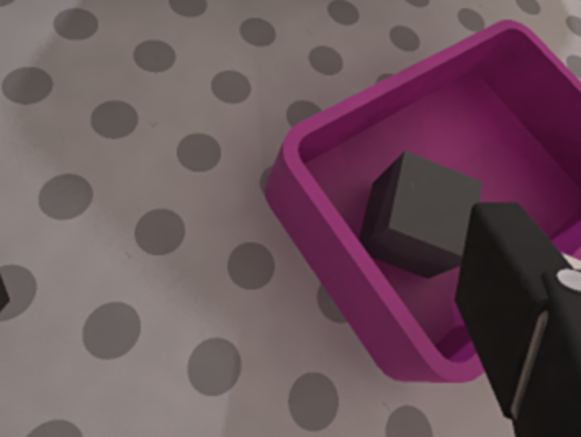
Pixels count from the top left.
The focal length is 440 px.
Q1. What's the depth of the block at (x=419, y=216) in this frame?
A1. 18 cm

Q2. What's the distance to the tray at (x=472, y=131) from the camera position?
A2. 26 cm

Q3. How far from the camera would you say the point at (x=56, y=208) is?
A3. 19 cm

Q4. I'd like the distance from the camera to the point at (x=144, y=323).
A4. 19 cm

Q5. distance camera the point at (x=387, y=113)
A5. 24 cm

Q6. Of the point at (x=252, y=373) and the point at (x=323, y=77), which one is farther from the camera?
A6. the point at (x=323, y=77)

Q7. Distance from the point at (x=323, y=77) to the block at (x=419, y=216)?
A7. 11 cm

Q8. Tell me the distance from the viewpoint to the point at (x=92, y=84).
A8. 22 cm

